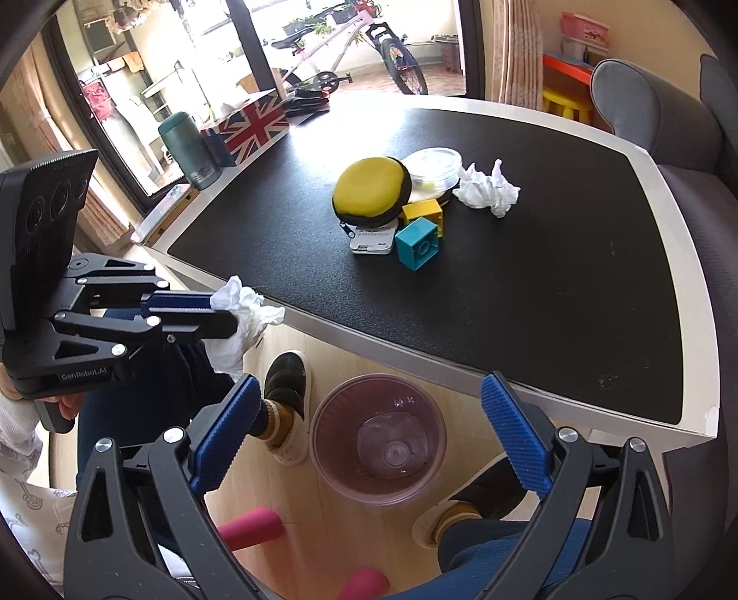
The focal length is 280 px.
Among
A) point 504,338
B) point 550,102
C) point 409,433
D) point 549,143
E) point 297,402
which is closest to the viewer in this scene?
point 504,338

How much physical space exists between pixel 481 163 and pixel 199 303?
34.0 centimetres

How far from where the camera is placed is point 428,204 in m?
0.23

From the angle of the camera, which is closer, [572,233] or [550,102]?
[572,233]

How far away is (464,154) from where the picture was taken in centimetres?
32.5

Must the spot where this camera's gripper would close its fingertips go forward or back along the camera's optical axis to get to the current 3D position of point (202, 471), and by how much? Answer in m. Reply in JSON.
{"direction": "back", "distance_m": 0.070}

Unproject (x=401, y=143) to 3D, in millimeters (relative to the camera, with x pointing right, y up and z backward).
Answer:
(47, 227, -367)

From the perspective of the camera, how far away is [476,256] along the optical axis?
232 mm

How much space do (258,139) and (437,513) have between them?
795mm

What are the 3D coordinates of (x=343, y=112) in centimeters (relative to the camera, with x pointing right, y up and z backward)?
(-5.1, 38.4, -49.2)

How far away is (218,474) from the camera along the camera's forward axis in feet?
0.22

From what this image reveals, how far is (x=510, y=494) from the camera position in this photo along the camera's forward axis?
39.9cm

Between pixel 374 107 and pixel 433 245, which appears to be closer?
pixel 433 245

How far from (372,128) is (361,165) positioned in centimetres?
22.9

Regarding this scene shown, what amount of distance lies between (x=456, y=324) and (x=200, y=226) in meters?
0.37

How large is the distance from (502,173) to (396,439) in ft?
1.73

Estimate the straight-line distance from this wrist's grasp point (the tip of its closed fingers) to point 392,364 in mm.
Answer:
95

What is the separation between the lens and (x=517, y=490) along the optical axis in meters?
0.40

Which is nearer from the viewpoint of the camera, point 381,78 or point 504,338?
point 504,338

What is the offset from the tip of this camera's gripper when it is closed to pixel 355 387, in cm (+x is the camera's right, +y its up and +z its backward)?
(-2.2, -10.9, -32.5)

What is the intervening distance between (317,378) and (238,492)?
1.257ft

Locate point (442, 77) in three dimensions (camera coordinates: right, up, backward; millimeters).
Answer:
(621, 1874, -1792)

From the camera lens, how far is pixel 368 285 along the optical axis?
23.7 cm

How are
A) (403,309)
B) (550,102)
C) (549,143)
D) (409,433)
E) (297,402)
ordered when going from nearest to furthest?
(403,309), (549,143), (409,433), (297,402), (550,102)

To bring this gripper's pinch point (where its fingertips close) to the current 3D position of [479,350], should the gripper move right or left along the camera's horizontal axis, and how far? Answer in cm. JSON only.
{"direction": "right", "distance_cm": 7.7}

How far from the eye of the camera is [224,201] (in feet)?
1.25

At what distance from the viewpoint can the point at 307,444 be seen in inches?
22.98
